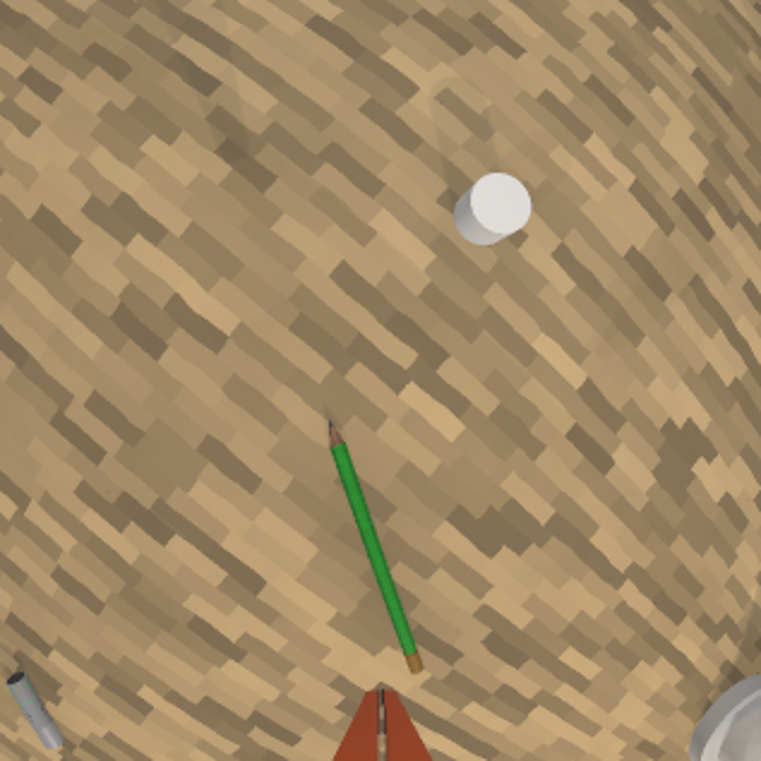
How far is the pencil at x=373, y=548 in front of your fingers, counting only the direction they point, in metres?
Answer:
About 0.093 metres
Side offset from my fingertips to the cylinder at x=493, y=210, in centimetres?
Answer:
Right: 4.6 centimetres
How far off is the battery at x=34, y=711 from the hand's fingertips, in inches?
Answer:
About 9.1 inches
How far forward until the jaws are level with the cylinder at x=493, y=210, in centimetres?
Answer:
About 6.1 centimetres
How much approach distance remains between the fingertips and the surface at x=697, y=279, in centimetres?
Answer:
About 10.5 centimetres
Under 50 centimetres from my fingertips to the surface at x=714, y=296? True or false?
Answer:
True
